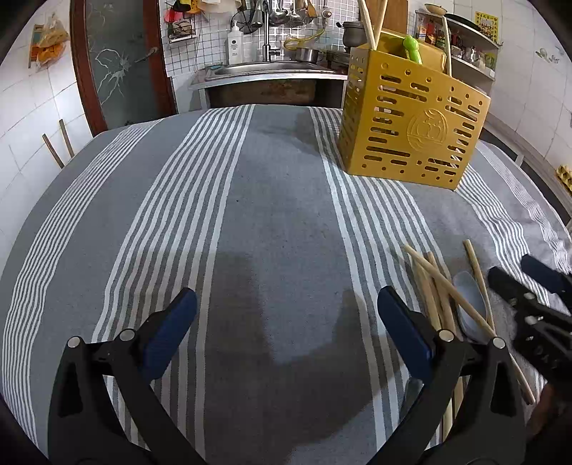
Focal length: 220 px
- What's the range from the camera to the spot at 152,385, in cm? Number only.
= 8.4
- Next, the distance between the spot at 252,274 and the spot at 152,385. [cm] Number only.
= 9.7
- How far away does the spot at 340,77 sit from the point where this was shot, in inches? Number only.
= 28.2
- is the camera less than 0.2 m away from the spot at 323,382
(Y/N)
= Y
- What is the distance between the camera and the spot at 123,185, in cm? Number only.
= 19.8
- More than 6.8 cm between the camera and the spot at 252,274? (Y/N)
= Y
